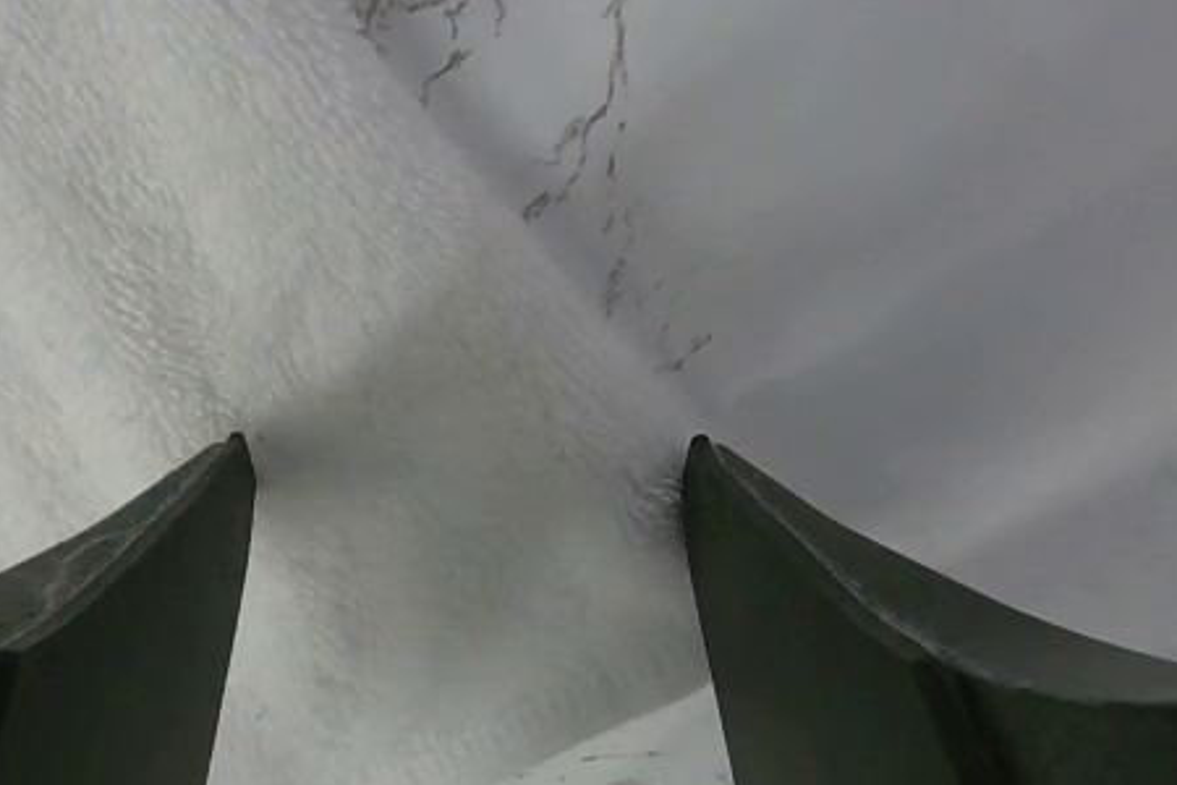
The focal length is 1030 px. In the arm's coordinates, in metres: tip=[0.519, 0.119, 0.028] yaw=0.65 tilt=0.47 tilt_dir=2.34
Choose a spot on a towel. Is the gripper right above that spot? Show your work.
Towel: pixel (43, 189)
Spot straight below the gripper: (468, 441)
Offset right in the image: about -0.062 m
Offset up in the image: about 0.039 m
Image right, in the arm's axes = (cos(yaw), sin(yaw)) = (cos(0.65), sin(0.65)) = (0.796, 0.605)
Image up, in the arm's axes = (-sin(yaw), cos(yaw)) = (-0.605, 0.796)
Move = offset right * image right + offset up * image up = -0.062 * (0.796, 0.605) + 0.039 * (-0.605, 0.796) = (-0.073, -0.006) m
New position = tip + move = (0.519, 0.119) + (-0.073, -0.006) = (0.446, 0.113) m
Distance to move = sqrt((-0.073)^2 + (-0.006)^2) = 0.073 m
Lined up (within 0.02 m)? 0.073 >= 0.02, so no
